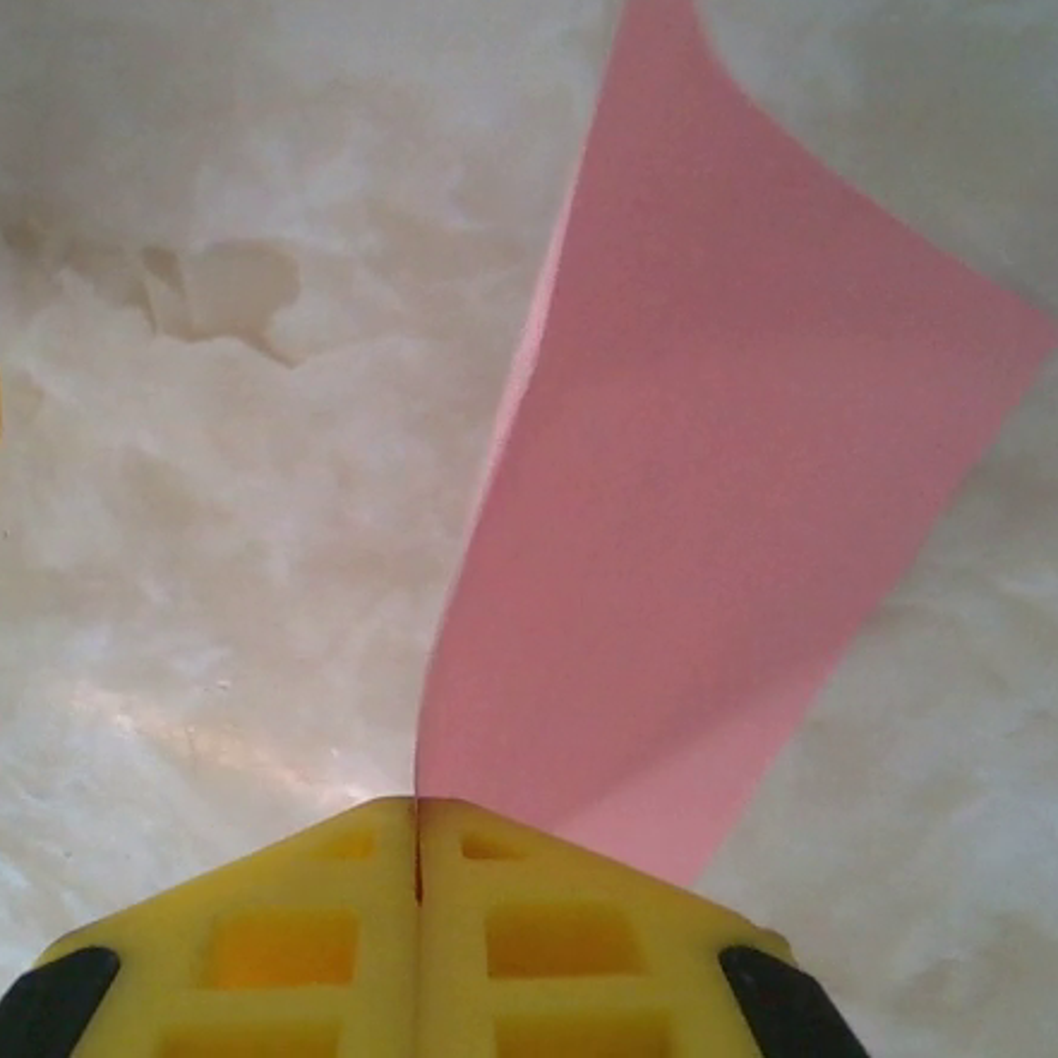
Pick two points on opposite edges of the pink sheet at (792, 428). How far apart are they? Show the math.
Physical span ≈ 10.0 cm
Opposite edges: (527, 347), (958, 479)
Span in the image = √((958 - 527)² + (479 - 347)²) = 451 px
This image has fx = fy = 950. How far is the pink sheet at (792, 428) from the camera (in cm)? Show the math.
Distance from the camera = focal length · physical span / span in the image = 950 · 10.0 / 451 = 21.1 cm
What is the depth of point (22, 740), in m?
0.249
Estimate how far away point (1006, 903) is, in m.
0.219
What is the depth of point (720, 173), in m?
0.207
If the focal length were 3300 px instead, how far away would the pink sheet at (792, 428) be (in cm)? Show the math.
Distance from the camera = focal length · physical span / span in the image = 3300 · 10.0 / 451 = 73.2 cm
